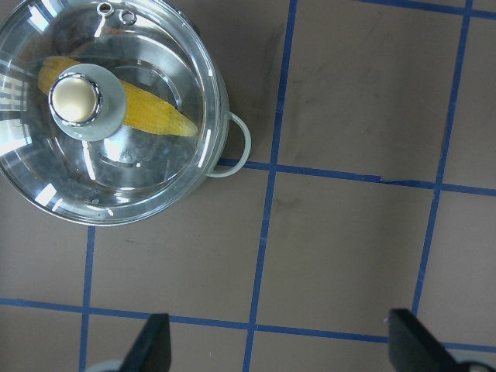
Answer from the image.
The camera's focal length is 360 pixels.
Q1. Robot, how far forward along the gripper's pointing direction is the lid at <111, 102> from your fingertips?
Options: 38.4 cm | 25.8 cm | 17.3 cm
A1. 17.3 cm

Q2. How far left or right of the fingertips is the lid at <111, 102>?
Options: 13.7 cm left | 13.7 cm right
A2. 13.7 cm left

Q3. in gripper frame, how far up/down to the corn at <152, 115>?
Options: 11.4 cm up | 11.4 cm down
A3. 11.4 cm up

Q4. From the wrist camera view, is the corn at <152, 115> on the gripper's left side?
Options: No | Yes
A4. Yes

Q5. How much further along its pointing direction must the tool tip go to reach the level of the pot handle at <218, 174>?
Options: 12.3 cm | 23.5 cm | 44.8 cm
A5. 23.5 cm

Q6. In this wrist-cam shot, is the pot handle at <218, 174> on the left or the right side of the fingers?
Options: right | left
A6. left

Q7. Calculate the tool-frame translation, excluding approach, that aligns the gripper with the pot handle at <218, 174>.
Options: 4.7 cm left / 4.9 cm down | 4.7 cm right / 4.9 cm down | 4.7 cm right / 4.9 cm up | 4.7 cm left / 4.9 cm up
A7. 4.7 cm left / 4.9 cm up

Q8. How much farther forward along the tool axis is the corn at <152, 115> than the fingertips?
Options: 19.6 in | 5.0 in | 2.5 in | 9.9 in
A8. 9.9 in

